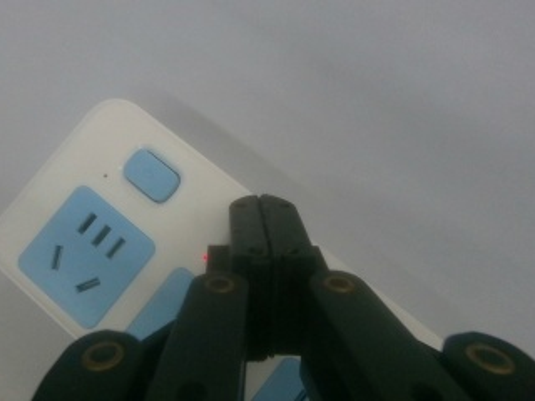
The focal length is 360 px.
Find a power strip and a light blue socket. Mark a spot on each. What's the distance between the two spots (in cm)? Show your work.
Power strip: pixel (81, 167), depth ≈ 12.0 cm
Light blue socket: pixel (86, 253), depth ≈ 11.5 cm
Difference across the image ≈ 2.8 cm
Depth difference = 12.0 − 11.5 = 0.5 cm
Straight-line distance = √(difference across the image² + depth difference²) = √(2.8² + 0.5²) = 2.8 cm
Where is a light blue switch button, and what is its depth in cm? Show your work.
Location: (152, 174)
Edge pixels: (130, 157), (172, 192)
Size in pixels = √((172 − 130)² + (192 − 157)²) = 55 px
Physical size ≈ 1.8 cm
Distance = focal length × physical size ÷ size in pixels = 360 × 1.8 ÷ 55 = 11.8 cm
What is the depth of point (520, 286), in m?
0.141
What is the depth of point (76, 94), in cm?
15.8
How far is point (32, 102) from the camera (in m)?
0.158
